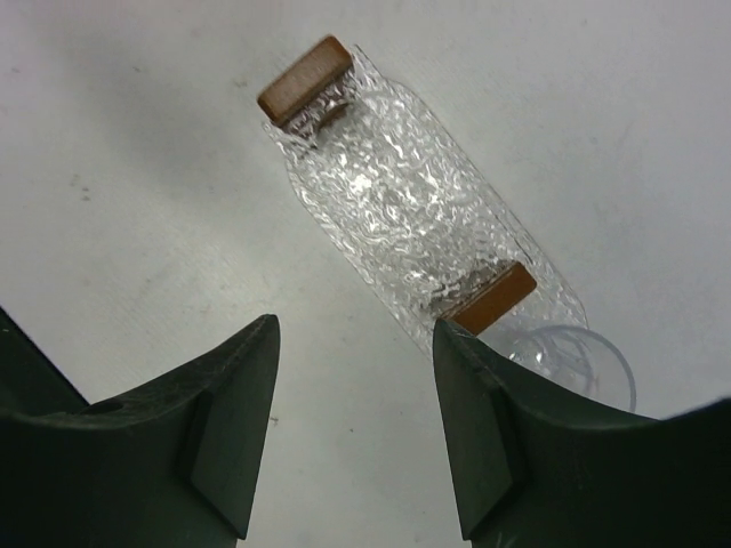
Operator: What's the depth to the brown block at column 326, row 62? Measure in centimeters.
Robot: Roughly 25.6 cm.
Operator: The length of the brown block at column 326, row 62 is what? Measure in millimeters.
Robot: I'd say 57 mm.
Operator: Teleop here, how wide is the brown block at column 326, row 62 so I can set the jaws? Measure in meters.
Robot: Somewhere near 0.021 m.
